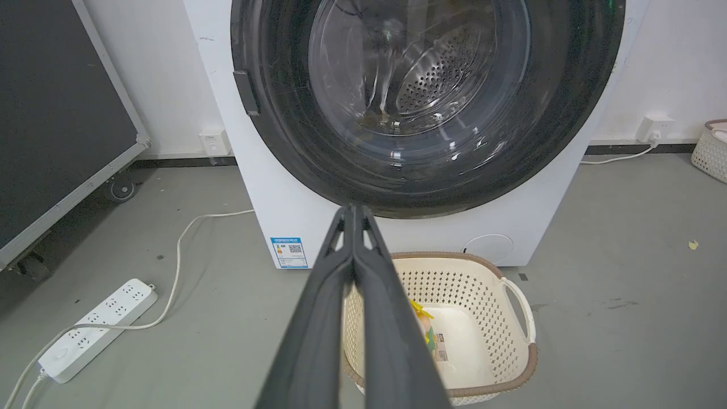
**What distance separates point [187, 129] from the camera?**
42.0 in

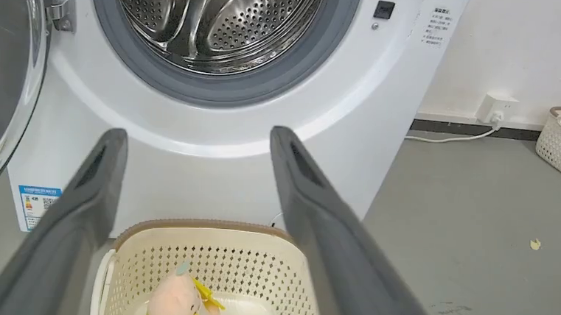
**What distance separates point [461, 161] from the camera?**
46.9 in

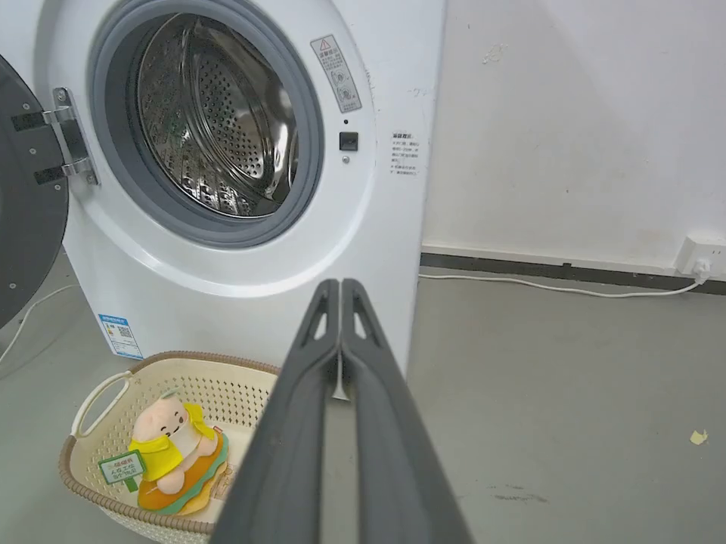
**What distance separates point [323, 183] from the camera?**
18.6 in

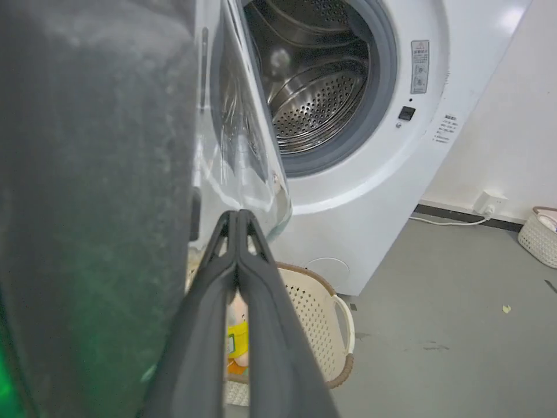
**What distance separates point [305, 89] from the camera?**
32.2 in

